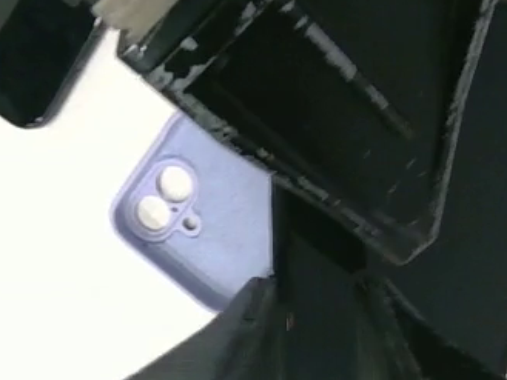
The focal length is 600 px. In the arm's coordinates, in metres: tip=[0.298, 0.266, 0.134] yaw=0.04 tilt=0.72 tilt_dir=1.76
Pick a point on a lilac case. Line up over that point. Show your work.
Lilac case: at (214, 243)
Going straight down, the gripper lands at: (320, 285)
Error right in the image: about -0.062 m
Error up in the image: about -0.014 m, after correcting for the viewing angle (in raw pixels, the point is above the landing spot)
Image right, in the arm's axes = (cos(yaw), sin(yaw)) = (cos(0.04), sin(0.04)) = (0.999, 0.040)
Image up, in the arm's axes = (-sin(yaw), cos(yaw)) = (-0.040, 0.999)
Move = error right * image right + error up * image up = -0.062 * (0.999, 0.040) + (-0.014) * (-0.040, 0.999) = (-0.061, -0.016) m
Target = tip + move = (0.298, 0.266) + (-0.061, -0.016) = (0.237, 0.250) m
Length of the move = sqrt((-0.061)^2 + (-0.016)^2) = 0.063 m
Lined up before the move (within 0.02 m)? 0.063 >= 0.02, so no
